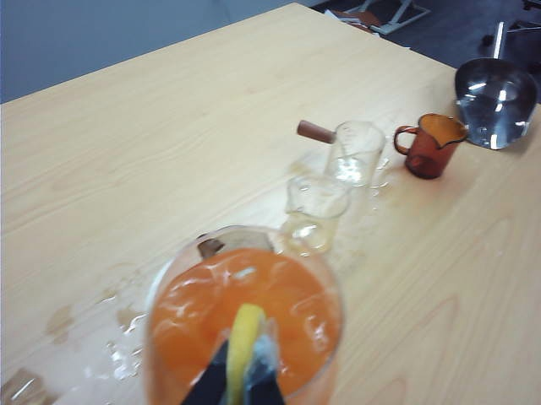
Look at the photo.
What's the depth of the lemon slice located at (243, 338) in this frame? (in cm)
9.5 centimetres
depth from camera for the metal bowl located at (496, 92)
(in cm)
59.1 centimetres
Now determine: the spot at pixel (454, 184) or the spot at pixel (103, 320), which is farther from the camera?
the spot at pixel (454, 184)
